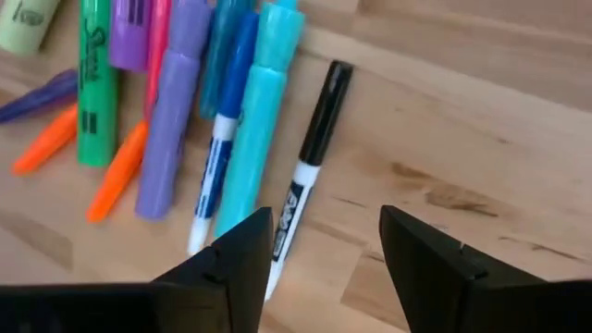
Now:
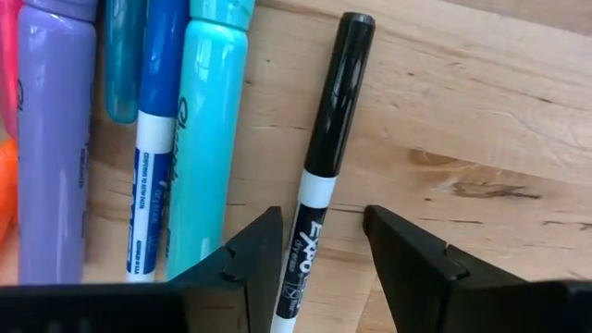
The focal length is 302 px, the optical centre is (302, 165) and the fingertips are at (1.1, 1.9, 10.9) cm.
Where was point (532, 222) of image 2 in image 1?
[490, 235]
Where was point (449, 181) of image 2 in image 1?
[422, 191]
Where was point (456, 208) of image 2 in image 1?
[427, 213]
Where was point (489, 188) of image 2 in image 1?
[454, 201]
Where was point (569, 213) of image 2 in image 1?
[522, 232]
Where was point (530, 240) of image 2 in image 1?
[488, 249]
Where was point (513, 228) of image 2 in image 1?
[474, 235]
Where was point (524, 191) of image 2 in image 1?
[484, 209]
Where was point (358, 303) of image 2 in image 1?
[344, 272]
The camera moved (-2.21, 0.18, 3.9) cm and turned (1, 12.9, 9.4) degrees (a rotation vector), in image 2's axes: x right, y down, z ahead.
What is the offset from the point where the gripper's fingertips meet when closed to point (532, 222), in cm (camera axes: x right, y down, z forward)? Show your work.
Same point in image 1: (490, 235)
Lens distortion: small
Without the rotation = (490, 235) rotated by (-1, -12.9, -9.4) degrees = (415, 210)
Shift in x = 415 − 532 = -117 px
Pixels from centre = 415 − 302 = 113 px
Depth = (focal length × move right − pixels from centre × move ahead) ÷ shift = (302 × (-2.21) − 113 × 3.9) ÷ (-117) = (-667.42 − 440.7) ÷ (-117) = -1108.12 ÷ (-117) = 9.5 cm
Right of the camera = (x − centre x) × depth ÷ focal length = (532 − 302) × 9.5 ÷ 302 = 7.2 cm
Down from the camera = (y − centre y) × depth ÷ focal length = (222 − 165) × 9.5 ÷ 302 = 1.8 cm
From the fingertips = (right, down, depth) − fingertips = (7.2, 1.8, 9.5) − (1.1, 1.9, 10.9) = (6.1, -0.1, -1.4) cm
Between the fingers? no
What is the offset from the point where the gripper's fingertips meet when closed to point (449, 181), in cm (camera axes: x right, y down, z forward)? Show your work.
Same point in image 1: (422, 191)
Lens distortion: small
Without the rotation = (422, 191) rotated by (-1, -12.9, -9.4) degrees = (352, 181)
Shift in x = 352 − 449 = -97 px
Pixels from centre = 352 − 302 = 50 px
Depth = (focal length × move right − pixels from centre × move ahead) ÷ shift = (302 × (-2.21) − 50 × 3.9) ÷ (-97) = (-667.42 − 195) ÷ (-97) = -862.42 ÷ (-97) = 8.9 cm
Right of the camera = (x − centre x) × depth ÷ focal length = (449 − 302) × 8.9 ÷ 302 = 4.3 cm
Down from the camera = (y − centre y) × depth ÷ focal length = (181 − 165) × 8.9 ÷ 302 = 0.5 cm
From the fingertips = (right, down, depth) − fingertips = (4.3, 0.5, 8.9) − (1.1, 1.9, 10.9) = (3.2, -1.4, -2.0) cm
Between the fingers? no
